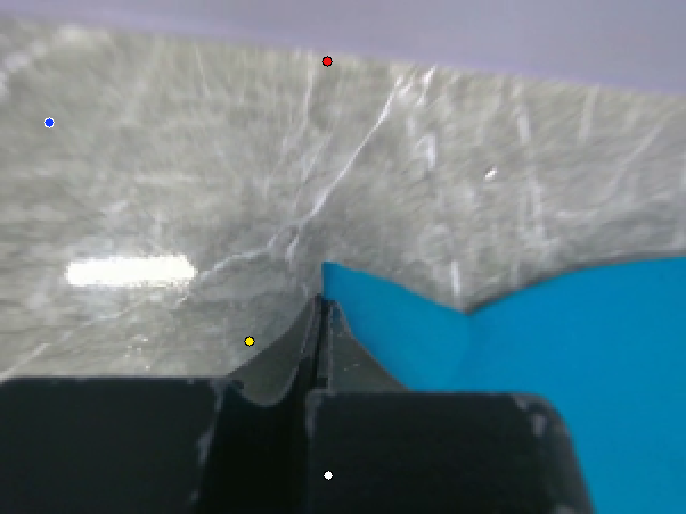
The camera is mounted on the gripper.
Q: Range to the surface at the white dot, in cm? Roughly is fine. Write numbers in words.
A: Three centimetres.
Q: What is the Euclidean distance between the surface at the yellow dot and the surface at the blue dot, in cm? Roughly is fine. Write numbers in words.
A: Twenty centimetres.
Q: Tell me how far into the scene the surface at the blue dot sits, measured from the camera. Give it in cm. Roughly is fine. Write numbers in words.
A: Twenty-seven centimetres.
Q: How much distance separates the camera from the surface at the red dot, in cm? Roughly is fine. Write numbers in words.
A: Thirty-three centimetres.
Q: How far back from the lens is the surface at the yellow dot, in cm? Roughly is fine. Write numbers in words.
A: Thirty-one centimetres.
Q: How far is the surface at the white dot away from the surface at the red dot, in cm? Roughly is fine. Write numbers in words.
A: Thirty-four centimetres.
